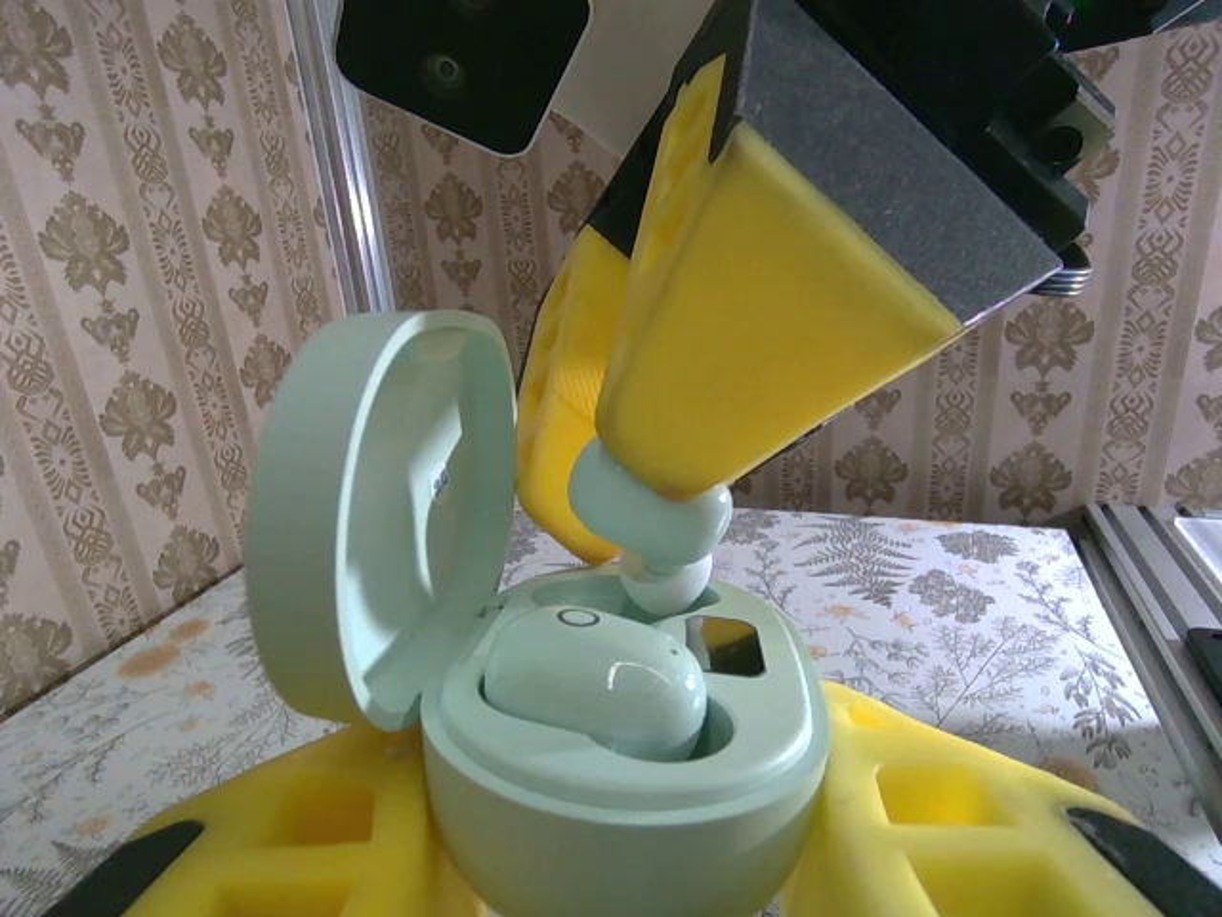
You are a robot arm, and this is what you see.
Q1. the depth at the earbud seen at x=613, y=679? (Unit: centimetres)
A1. 7.1 cm

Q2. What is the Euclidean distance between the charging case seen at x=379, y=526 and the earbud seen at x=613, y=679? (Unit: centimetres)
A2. 3.6 cm

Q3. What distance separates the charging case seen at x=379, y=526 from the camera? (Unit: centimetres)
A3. 8.9 cm

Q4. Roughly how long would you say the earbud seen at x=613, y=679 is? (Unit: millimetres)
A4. 23 mm

